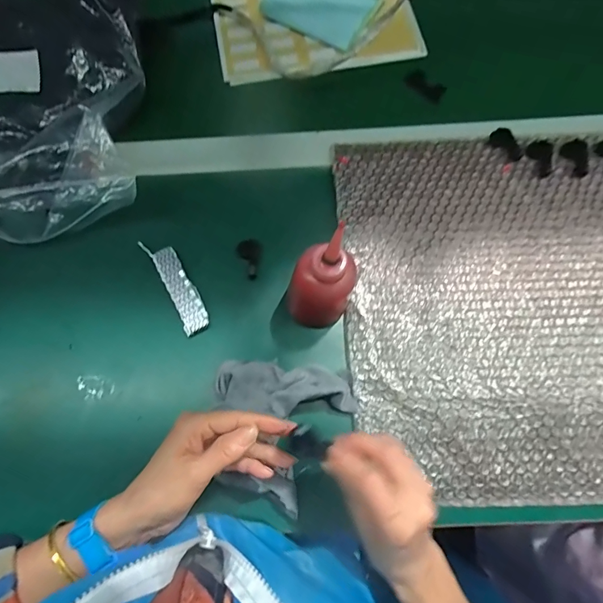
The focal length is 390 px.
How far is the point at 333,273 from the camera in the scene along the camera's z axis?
1.075 ft

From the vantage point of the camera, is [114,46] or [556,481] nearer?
[556,481]

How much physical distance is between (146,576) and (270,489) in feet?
0.548

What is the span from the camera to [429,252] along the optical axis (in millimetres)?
445

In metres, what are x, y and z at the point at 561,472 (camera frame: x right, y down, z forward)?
(0.242, 0.162, 0.389)

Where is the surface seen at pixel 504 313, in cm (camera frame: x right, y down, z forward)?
(21.2, 1.4, 43.2)

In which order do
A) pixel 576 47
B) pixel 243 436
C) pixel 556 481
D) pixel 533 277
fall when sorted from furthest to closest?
pixel 576 47 → pixel 533 277 → pixel 556 481 → pixel 243 436

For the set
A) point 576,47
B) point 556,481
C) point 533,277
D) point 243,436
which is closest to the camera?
point 243,436

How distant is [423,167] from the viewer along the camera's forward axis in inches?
18.54

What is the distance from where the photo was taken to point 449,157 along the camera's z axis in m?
0.477

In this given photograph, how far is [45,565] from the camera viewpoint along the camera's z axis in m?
0.265

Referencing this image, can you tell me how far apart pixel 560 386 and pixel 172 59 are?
619 millimetres

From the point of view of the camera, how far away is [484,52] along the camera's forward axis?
53.2 cm

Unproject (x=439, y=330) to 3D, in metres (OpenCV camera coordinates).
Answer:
(0.142, 0.031, 0.422)

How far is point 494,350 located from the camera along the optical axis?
0.420 m

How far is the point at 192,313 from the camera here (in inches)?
15.92

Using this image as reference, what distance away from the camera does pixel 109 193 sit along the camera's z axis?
38.4cm

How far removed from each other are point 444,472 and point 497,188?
0.321 meters

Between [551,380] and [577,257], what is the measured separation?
14.4 centimetres

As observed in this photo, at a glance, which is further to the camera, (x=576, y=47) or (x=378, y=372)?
(x=576, y=47)

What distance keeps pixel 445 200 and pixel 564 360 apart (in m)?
0.209

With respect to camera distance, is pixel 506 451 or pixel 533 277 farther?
pixel 533 277

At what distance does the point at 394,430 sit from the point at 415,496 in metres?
0.128
